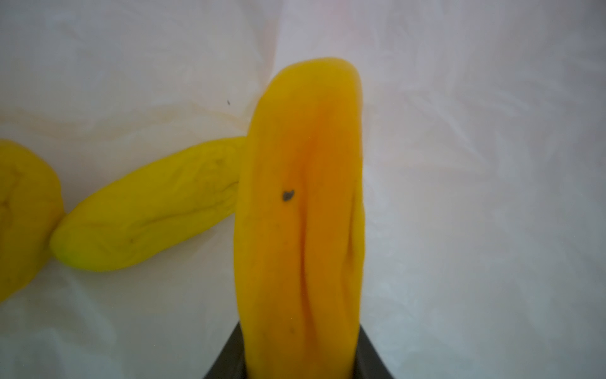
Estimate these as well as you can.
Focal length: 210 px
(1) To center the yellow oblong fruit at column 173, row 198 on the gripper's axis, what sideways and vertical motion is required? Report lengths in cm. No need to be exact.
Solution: left by 8, up by 3
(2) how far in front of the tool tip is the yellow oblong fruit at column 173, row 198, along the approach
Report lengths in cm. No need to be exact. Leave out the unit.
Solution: 5
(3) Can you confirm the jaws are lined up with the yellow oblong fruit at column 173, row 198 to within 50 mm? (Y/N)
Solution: N
